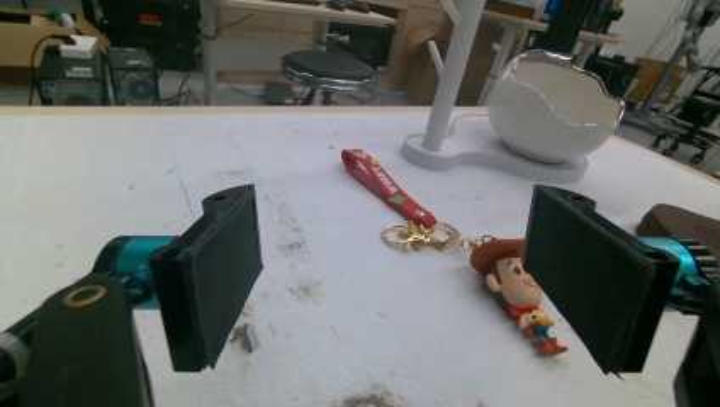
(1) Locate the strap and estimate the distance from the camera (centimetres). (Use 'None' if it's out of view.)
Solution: (386, 189), 30.5 cm
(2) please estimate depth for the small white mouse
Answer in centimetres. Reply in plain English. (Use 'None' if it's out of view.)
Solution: None
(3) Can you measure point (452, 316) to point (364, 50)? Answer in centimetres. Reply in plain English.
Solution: It's about 286.6 cm.
